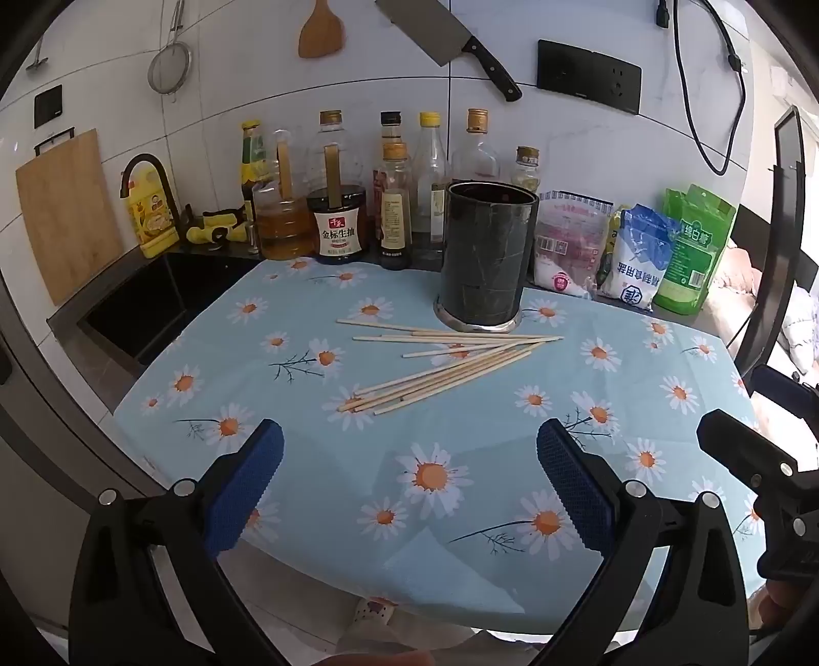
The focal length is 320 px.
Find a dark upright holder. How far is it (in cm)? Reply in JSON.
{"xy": [484, 256], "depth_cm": 32.0}
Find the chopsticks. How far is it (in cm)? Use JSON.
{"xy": [457, 371], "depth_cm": 33.6}
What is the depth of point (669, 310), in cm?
43.1
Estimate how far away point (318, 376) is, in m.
0.330
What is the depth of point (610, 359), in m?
0.343
